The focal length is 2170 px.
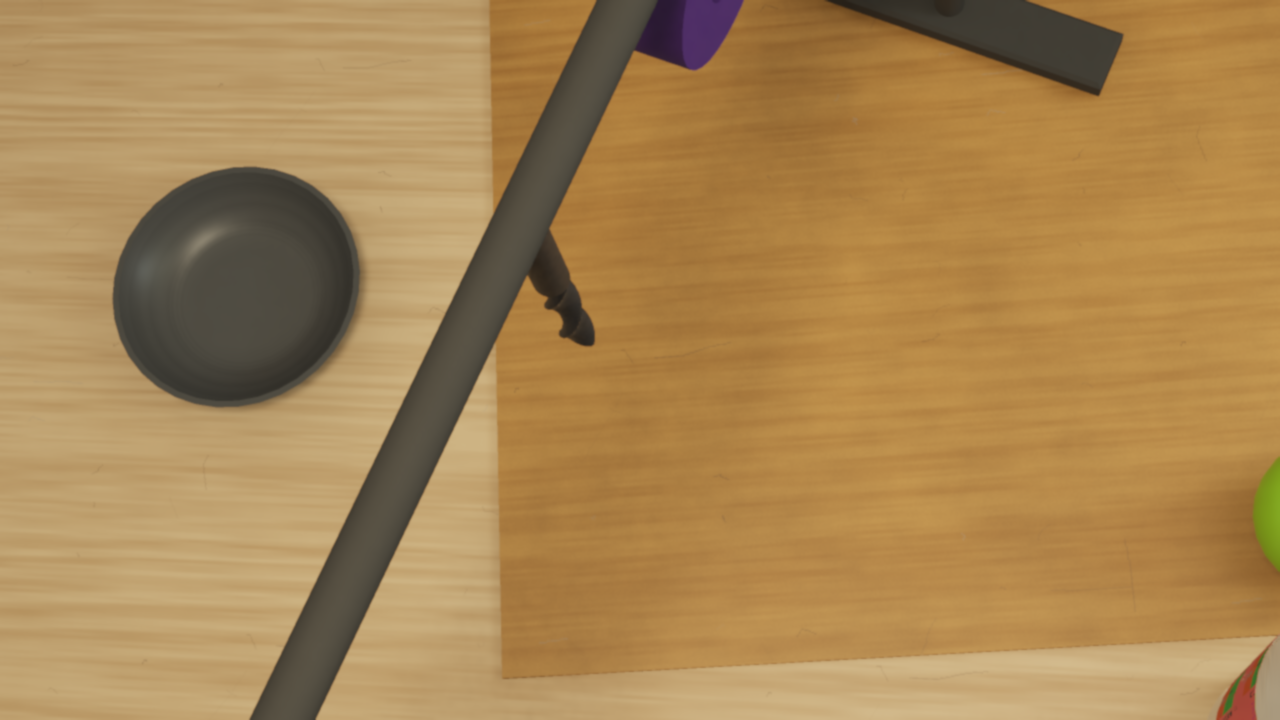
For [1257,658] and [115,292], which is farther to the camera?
[115,292]

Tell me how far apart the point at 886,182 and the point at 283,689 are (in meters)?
0.573

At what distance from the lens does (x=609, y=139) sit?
103.0 cm

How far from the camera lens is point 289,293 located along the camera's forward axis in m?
1.024

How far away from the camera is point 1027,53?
1004mm

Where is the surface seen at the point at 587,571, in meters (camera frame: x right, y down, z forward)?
(-0.023, 0.095, 0.971)

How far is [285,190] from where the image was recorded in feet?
3.361

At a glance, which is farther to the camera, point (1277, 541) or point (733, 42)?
point (733, 42)

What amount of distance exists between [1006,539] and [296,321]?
34.3 cm

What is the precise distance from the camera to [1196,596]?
3.070ft

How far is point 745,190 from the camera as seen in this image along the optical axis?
101.4 centimetres

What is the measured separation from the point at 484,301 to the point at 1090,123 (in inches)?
21.89

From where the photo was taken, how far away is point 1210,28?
1.010 m

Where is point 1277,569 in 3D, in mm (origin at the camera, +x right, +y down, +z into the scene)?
(267, 88, 908)

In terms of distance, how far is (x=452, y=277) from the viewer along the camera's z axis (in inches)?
40.21

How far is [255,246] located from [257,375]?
2.58 inches

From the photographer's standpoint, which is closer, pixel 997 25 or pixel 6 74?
pixel 997 25
